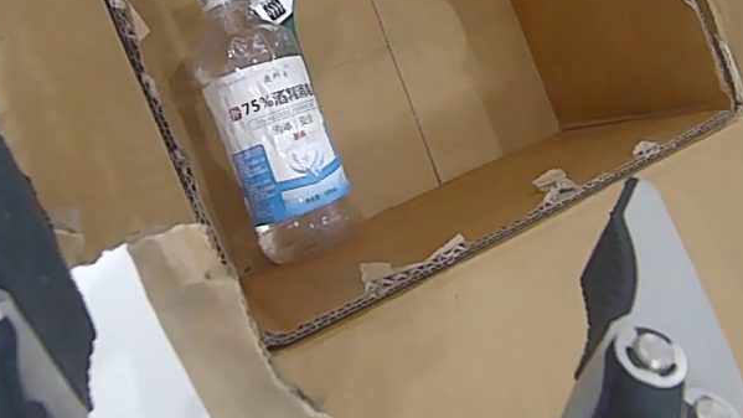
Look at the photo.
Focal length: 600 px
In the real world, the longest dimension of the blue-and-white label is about 91 mm.
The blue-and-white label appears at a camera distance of 347 mm.
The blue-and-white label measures 60 mm across.
